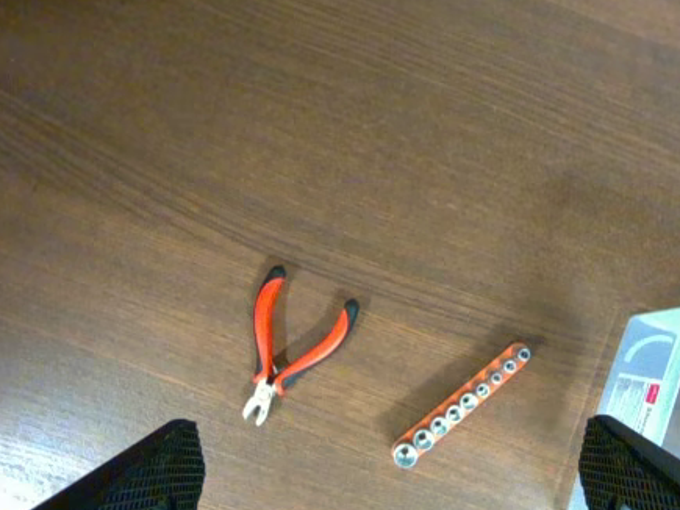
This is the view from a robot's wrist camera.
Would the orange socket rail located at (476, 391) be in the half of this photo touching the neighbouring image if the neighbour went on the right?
yes
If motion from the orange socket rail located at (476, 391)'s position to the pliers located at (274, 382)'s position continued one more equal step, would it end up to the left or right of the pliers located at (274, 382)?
left
